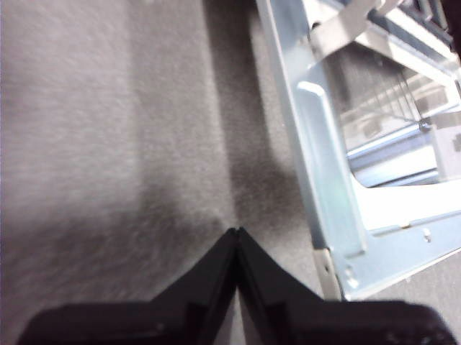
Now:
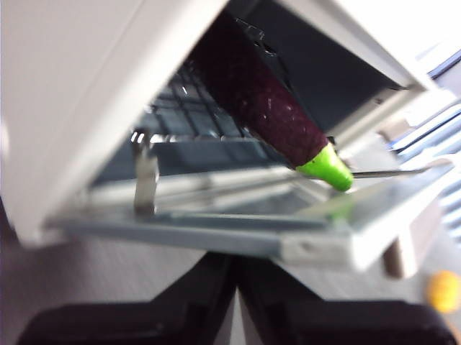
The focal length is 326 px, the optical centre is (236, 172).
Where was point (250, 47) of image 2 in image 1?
out of view
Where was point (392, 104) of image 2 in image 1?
out of view
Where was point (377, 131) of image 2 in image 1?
out of view
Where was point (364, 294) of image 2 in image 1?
out of view
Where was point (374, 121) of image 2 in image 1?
out of view
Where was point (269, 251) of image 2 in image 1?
moved
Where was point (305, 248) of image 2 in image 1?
moved
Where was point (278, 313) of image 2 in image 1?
on the gripper
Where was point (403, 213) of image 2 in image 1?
out of view
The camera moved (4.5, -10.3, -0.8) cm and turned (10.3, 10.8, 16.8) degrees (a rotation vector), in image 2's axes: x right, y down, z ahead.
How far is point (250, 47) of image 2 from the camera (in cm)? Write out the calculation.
In image 1: out of view, so can't triangulate
Depth ≈ 19.1 cm
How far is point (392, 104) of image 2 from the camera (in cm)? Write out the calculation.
In image 1: out of view, so can't triangulate
Depth ≈ 31.2 cm
